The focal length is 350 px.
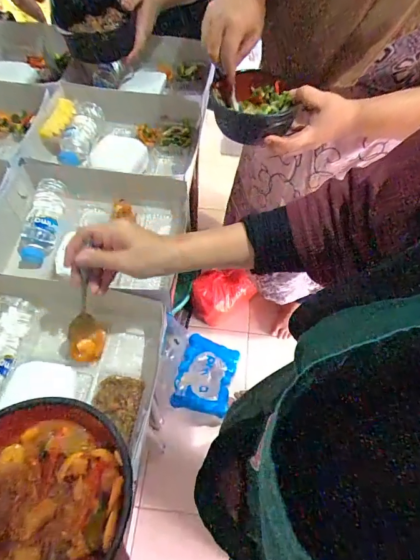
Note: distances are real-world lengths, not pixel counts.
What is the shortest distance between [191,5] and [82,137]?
1.228 ft

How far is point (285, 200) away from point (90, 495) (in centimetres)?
66.7

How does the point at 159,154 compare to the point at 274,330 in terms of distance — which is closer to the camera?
the point at 159,154

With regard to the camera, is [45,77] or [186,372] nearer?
[45,77]

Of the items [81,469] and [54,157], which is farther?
[54,157]

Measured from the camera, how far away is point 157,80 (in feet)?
2.458

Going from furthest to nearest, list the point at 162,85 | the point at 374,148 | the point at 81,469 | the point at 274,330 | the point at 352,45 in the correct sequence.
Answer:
the point at 274,330
the point at 162,85
the point at 374,148
the point at 352,45
the point at 81,469

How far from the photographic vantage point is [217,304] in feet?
4.067

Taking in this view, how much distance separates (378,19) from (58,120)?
1.751 ft

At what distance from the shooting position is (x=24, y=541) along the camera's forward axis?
249 mm

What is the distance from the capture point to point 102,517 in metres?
0.257

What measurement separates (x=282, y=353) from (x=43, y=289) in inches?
41.08

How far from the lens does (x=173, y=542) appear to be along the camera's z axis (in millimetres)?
991

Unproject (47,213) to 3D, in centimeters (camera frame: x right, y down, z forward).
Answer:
(-27.0, -11.0, 58.5)

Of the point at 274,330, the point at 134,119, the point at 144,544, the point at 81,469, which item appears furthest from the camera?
the point at 274,330

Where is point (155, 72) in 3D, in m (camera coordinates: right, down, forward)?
(-0.112, -0.431, 0.733)

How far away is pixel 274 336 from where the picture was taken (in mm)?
1360

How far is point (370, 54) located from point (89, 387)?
0.601 meters

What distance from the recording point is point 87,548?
0.812 feet

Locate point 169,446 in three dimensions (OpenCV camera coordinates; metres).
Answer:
(-0.125, 0.515, 1.089)

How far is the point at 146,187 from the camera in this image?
22.70 inches

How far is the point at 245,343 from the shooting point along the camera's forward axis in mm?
1348

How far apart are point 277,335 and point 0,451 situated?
44.74 inches
